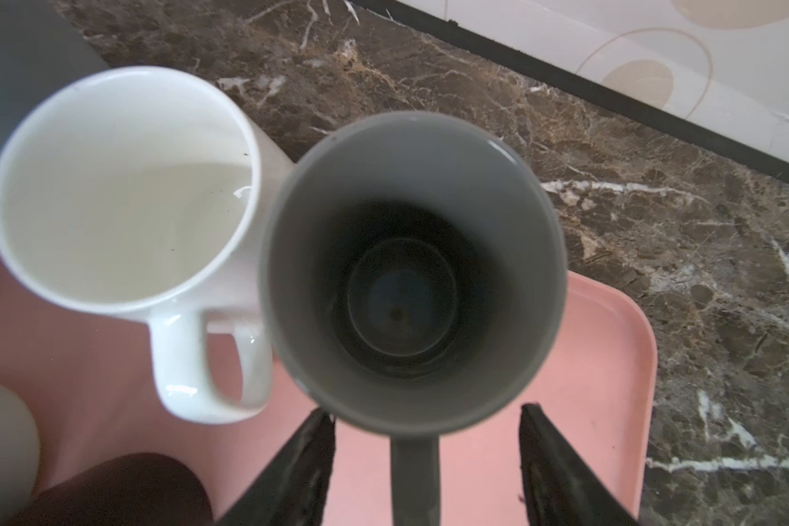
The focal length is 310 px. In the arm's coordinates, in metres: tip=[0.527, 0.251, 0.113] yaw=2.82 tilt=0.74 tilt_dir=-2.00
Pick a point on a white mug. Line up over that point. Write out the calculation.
White mug: at (95, 182)
Going straight down, the gripper lands at: (422, 422)
Gap right in the image ≈ -0.123 m
Gap up in the image ≈ 0.077 m
Image right, in the arm's axes = (cos(yaw), sin(yaw)) = (cos(2.82), sin(2.82)) = (-0.949, 0.316)
Image up, in the arm's axes = (-sin(yaw), cos(yaw)) = (-0.316, -0.949)
Move = gap right · image right + gap up · image up = -0.123 · (-0.949, 0.316) + 0.077 · (-0.316, -0.949) = (0.092, -0.112) m
Target = tip + move = (0.527, 0.251) + (0.092, -0.112) = (0.619, 0.139) m
Distance to move = √(0.092² + (-0.112)²) = 0.145 m
Lined up before the move (within 0.02 m)? 0.145 ≥ 0.02, so no
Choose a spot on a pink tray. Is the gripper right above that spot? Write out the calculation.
Pink tray: at (70, 360)
Going straight down, the gripper lands at: (422, 422)
Gap right in the image ≈ -0.178 m
Gap up in the image ≈ 0.013 m
Image right, in the arm's axes = (cos(yaw), sin(yaw)) = (cos(2.82), sin(2.82)) = (-0.949, 0.316)
Image up, in the arm's axes = (-sin(yaw), cos(yaw)) = (-0.316, -0.949)
Move = gap right · image right + gap up · image up = -0.178 · (-0.949, 0.316) + 0.013 · (-0.316, -0.949) = (0.165, -0.069) m
Target = tip + move = (0.527, 0.251) + (0.165, -0.069) = (0.692, 0.182) m
Distance to move = √(0.165² + (-0.069)²) = 0.179 m
Lined up (within 0.02 m)? 0.179 ≥ 0.02, so no
